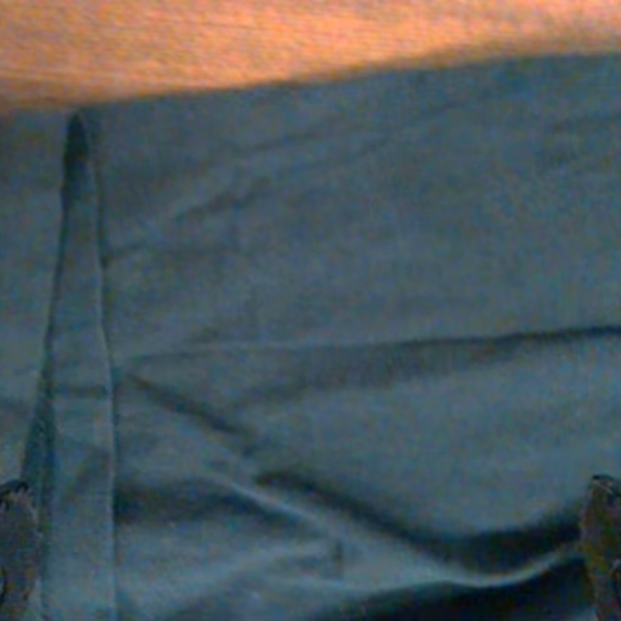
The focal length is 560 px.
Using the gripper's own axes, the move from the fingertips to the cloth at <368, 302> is 2.2cm to the right, 2.0cm down and 12.5cm forward.
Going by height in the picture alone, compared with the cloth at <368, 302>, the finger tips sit lower.
